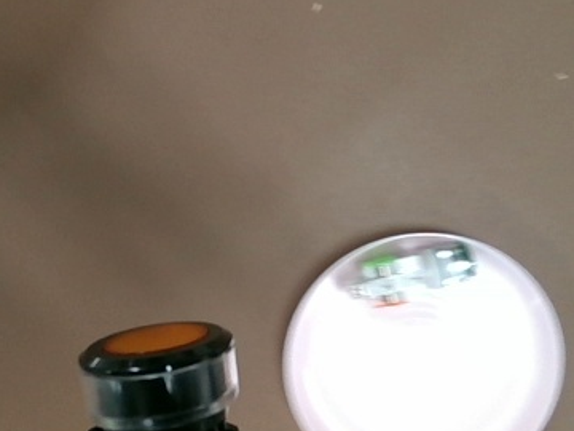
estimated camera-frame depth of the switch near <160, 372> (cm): 12.2
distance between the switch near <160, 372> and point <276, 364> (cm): 33.3
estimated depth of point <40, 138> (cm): 43.8
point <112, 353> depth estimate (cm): 12.9
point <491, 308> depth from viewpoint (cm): 43.9
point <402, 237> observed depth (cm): 42.3
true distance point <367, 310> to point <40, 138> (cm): 26.5
